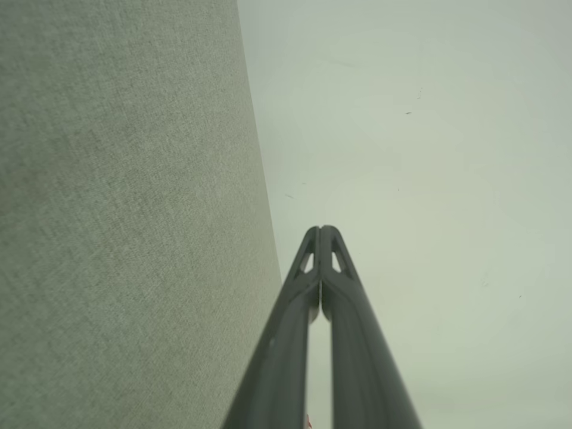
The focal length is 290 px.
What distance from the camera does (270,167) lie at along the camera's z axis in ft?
2.052

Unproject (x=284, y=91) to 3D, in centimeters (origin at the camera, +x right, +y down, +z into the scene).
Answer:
(-0.1, -23.1, 55.7)

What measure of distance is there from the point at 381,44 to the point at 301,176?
11.16 inches

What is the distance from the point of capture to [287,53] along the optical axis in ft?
1.735

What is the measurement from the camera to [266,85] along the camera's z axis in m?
0.556

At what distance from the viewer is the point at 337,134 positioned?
576 mm

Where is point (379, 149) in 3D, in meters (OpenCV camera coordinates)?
(0.186, -0.130, 0.565)

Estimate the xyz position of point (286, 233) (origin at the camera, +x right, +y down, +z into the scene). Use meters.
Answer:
(0.003, 0.045, 0.690)

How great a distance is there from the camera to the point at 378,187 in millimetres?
579

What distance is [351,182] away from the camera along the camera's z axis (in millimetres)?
607

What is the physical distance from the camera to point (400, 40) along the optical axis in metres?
0.484

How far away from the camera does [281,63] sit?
0.537 m

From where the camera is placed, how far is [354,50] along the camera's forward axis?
0.510 meters
